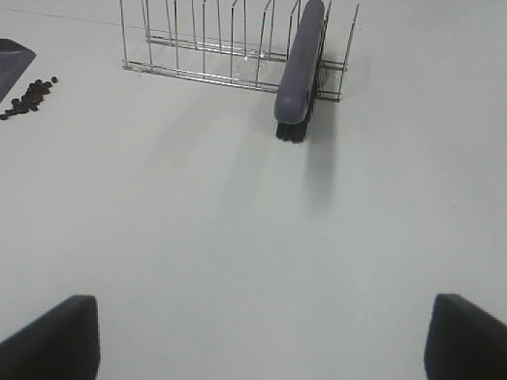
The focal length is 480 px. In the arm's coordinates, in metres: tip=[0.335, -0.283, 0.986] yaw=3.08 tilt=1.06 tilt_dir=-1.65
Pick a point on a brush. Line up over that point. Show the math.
Brush: pixel (301, 63)
Going straight down, the gripper lands: below the picture
Gap right in the picture ≈ 0.051 m
Gap up in the picture ≈ 0.371 m
Picture right, in the arm's axes = (cos(yaw), sin(yaw)) = (cos(3.08), sin(3.08)) = (-0.998, 0.062)
Picture up, in the arm's axes = (-sin(yaw), cos(yaw)) = (-0.062, -0.998)
Move = gap right × picture right + gap up × picture up = 0.051 × (-0.998, 0.062) + 0.371 × (-0.062, -0.998) = (-0.074, -0.367) m
Target = tip + move = (0.335, -0.283) + (-0.074, -0.367) = (0.261, -0.650) m
Length of the move = √((-0.074)² + (-0.367)²) = 0.374 m
Lined up to begin with (within 0.02 m)? 0.374 ≥ 0.02, so no
